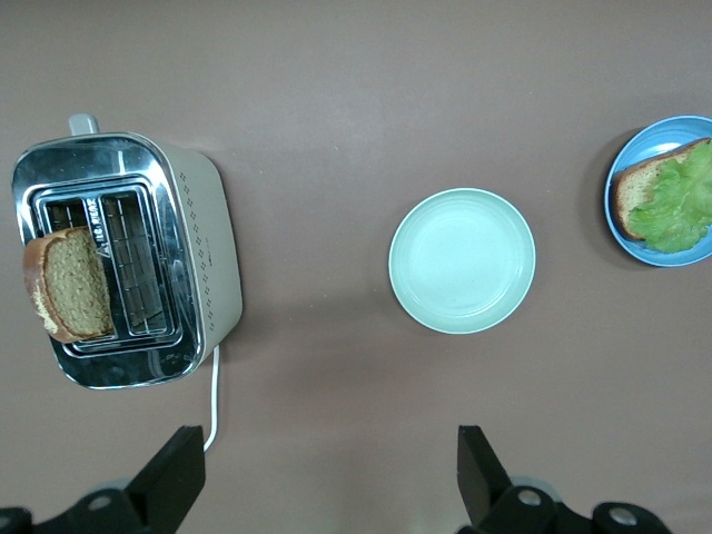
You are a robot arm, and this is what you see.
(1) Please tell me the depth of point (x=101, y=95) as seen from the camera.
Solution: 556 millimeters
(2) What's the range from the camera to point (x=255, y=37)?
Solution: 548 millimeters
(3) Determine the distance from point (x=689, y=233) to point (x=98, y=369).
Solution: 735 millimeters
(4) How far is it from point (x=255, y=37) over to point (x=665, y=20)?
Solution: 531 millimeters
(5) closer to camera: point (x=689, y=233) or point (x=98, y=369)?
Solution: point (x=98, y=369)
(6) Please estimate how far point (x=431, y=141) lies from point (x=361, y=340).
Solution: 291 millimeters
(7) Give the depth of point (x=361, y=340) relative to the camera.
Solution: 619 millimeters
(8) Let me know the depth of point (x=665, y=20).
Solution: 555 millimeters
